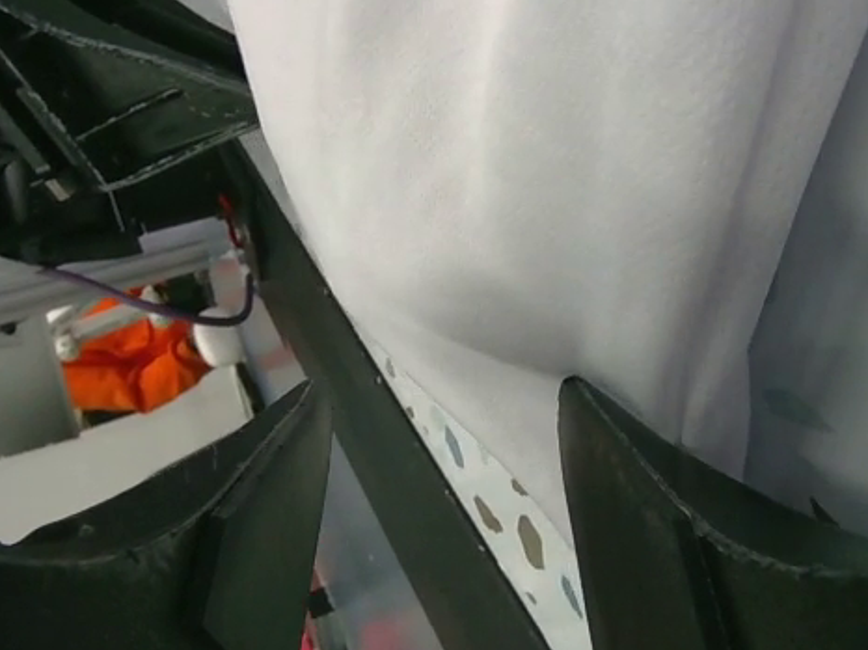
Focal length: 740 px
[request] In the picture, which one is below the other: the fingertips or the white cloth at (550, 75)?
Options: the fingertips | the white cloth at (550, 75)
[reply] the fingertips
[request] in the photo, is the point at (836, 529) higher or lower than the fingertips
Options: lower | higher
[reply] lower
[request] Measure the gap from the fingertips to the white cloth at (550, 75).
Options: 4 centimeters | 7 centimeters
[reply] 7 centimeters
